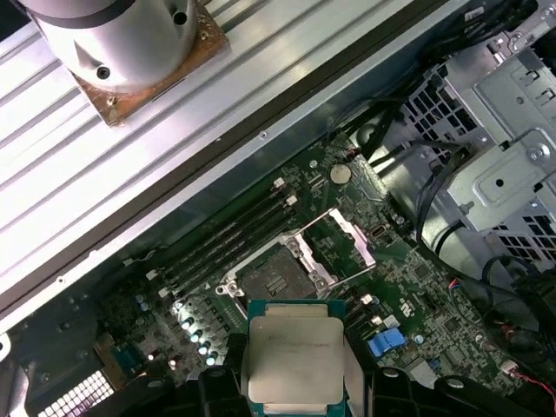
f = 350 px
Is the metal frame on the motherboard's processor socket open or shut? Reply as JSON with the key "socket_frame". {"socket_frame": "open"}
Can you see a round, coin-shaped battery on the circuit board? Yes, a round silvery battery is on the circuit board.
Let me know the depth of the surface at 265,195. ~0.336 m
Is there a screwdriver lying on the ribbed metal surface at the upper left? No, there is no screwdriver on that ribbed surface.
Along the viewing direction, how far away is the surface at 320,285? ~0.328 m
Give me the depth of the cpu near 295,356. ~0.151 m
